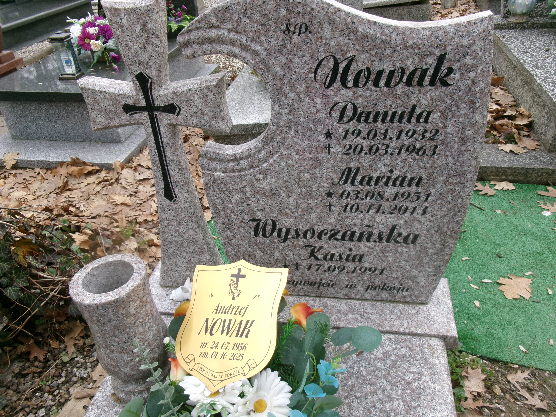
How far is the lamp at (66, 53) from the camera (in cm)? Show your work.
Opposite edges: (56, 32), (72, 79)
Real size: about 30.9 cm
Size in the image = sqrt((72 - 56)^2 + (79 - 32)^2) = 50 px
Focal length: about 450 px
Depth = focal length * real size / size in the image = 450 * 30.9 / 50 = 278.1 cm
